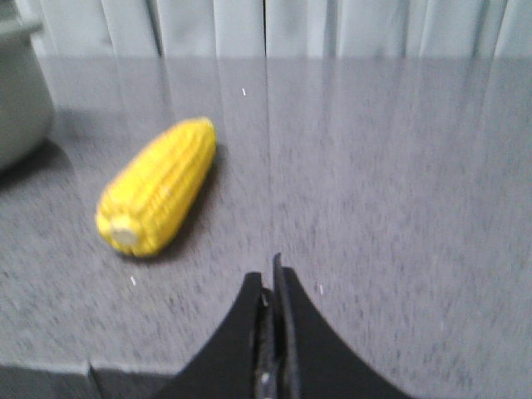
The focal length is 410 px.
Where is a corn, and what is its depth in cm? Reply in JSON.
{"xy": [145, 204], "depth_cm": 25.1}
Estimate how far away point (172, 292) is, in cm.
24.2
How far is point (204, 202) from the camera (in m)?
0.326
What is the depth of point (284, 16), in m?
0.700
